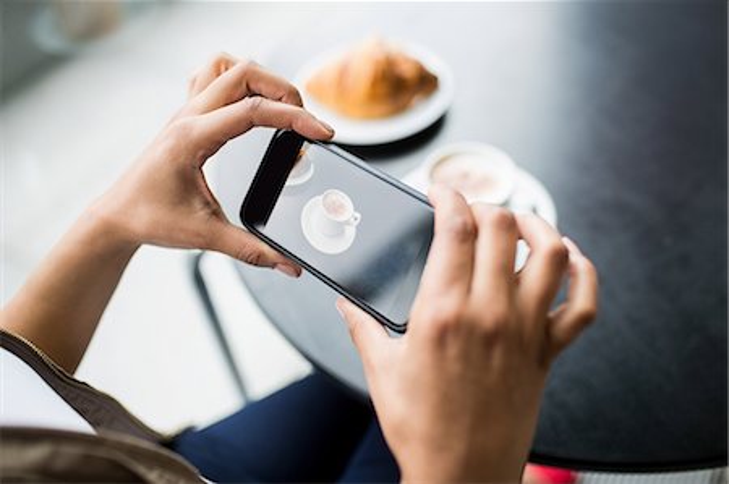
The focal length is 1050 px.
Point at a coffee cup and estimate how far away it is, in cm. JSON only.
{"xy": [473, 172], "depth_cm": 116.3}
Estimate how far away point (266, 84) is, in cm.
98.5
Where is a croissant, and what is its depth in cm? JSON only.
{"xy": [371, 81], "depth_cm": 122.9}
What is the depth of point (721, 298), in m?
1.081
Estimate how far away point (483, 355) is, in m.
0.793
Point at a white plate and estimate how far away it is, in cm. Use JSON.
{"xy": [387, 123], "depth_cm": 123.7}
